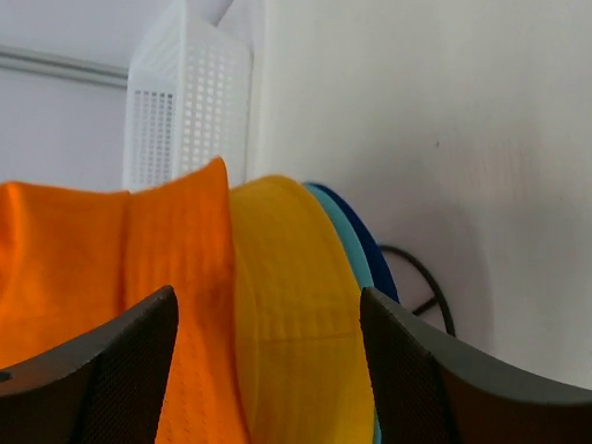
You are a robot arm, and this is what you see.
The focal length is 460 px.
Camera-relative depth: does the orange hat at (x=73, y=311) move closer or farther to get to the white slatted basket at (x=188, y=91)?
Farther
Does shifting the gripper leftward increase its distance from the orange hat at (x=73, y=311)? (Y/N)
N
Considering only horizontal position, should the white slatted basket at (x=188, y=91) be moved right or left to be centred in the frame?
Right
